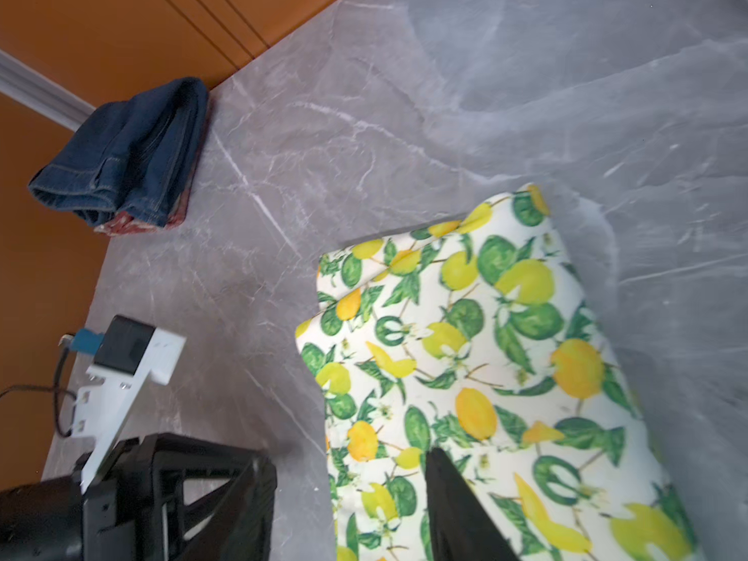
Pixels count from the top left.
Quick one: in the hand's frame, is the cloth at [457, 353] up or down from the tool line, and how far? Down by 34 millimeters
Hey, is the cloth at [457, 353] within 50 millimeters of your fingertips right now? Nope
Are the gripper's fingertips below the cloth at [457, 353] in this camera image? Yep
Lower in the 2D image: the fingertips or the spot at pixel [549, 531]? The spot at pixel [549, 531]
